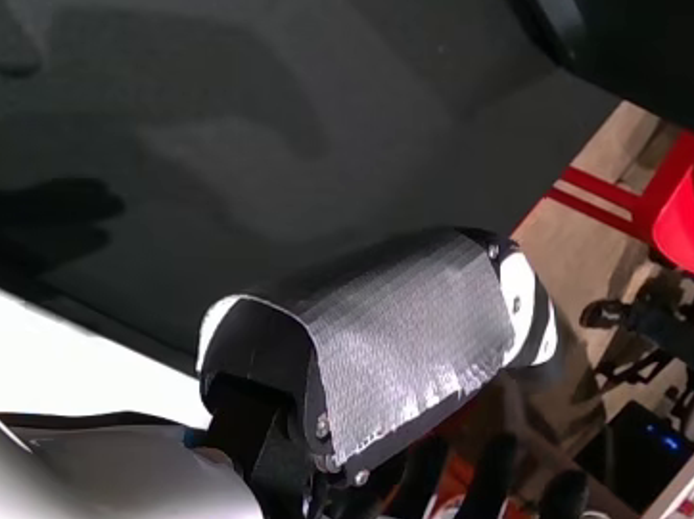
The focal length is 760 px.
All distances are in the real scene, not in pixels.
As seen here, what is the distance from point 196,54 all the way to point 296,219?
0.268ft

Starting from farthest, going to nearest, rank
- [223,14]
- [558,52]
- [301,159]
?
1. [558,52]
2. [301,159]
3. [223,14]

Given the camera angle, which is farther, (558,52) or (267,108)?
(558,52)

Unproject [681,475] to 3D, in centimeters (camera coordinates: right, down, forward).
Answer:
(58.0, 37.5, 122.3)

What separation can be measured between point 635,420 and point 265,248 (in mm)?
3014

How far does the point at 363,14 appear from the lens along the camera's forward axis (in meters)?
0.277

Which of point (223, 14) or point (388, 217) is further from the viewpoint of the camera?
point (388, 217)

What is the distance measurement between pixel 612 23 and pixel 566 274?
1786 mm

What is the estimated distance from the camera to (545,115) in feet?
1.260

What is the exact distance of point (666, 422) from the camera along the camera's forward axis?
116.31 inches

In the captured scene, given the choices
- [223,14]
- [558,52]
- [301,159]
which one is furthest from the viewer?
[558,52]

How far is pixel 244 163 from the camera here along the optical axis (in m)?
0.274

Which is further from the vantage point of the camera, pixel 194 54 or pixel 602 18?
pixel 602 18

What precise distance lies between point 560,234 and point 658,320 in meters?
0.640

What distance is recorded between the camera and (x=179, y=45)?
23.7 cm

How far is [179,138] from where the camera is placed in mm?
253

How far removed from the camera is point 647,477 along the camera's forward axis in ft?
9.412

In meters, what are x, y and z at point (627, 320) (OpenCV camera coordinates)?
(0.893, 0.193, 2.310)

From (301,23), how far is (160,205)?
3.02 inches

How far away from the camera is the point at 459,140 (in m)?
0.348

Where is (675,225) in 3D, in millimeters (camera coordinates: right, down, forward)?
(534, -58, 1183)

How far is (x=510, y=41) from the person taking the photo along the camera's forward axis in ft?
1.107

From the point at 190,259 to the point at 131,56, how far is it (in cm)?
7.7
